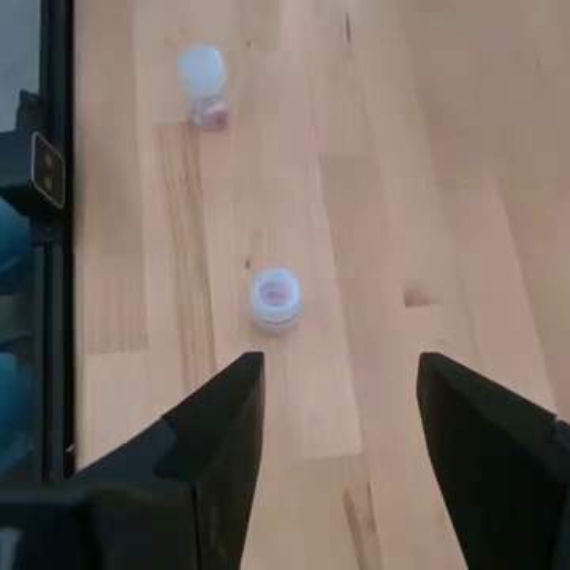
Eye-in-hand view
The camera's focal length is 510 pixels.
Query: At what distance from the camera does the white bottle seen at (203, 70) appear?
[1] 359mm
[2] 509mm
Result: [1] 359mm
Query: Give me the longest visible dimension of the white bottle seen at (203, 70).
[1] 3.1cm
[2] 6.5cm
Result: [2] 6.5cm
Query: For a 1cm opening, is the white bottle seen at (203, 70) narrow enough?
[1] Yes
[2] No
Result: [2] No
